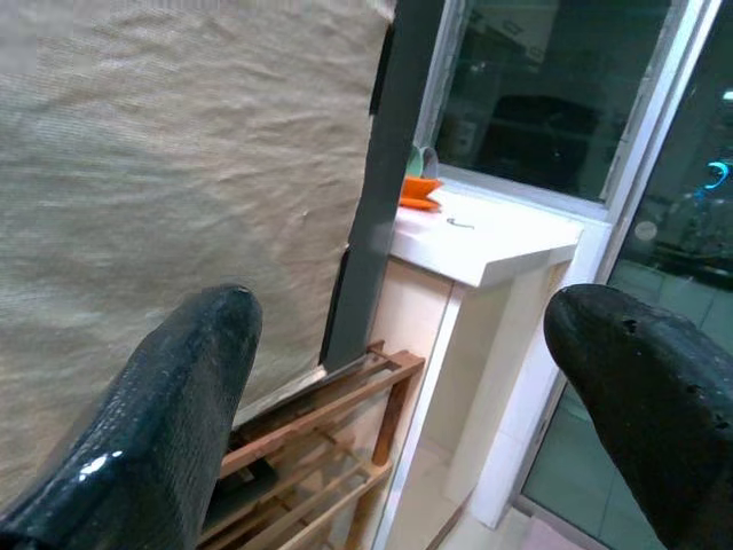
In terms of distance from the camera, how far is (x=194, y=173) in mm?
272

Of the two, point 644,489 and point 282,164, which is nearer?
point 644,489

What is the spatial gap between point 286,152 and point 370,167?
0.364ft

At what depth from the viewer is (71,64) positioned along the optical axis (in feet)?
0.689

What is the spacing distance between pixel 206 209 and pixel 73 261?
3.12 inches

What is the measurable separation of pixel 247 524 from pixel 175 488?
55.9cm

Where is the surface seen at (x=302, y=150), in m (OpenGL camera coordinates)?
(-0.046, 0.088, -0.339)

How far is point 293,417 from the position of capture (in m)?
0.453

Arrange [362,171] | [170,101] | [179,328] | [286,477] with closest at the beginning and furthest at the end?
[179,328] < [170,101] < [362,171] < [286,477]

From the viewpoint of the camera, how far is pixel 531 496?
1.233 meters

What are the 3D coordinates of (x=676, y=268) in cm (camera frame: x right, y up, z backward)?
(69.4, 0.4, -101.8)

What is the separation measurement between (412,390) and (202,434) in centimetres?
61.1

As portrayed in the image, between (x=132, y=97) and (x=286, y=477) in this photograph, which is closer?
(x=132, y=97)

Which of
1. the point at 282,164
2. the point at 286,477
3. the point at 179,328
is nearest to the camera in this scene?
the point at 179,328

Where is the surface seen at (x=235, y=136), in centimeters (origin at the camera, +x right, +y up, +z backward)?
(-8.1, 8.3, -28.7)

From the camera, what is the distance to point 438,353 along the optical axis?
637 millimetres

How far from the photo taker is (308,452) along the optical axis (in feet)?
2.255

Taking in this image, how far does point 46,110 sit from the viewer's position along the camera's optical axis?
207 mm

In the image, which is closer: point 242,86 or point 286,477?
point 242,86

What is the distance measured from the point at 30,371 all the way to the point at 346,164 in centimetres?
25.8

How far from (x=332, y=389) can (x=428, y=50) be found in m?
0.370

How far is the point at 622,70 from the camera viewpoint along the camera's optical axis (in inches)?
37.57

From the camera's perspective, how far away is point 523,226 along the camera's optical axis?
1001 millimetres
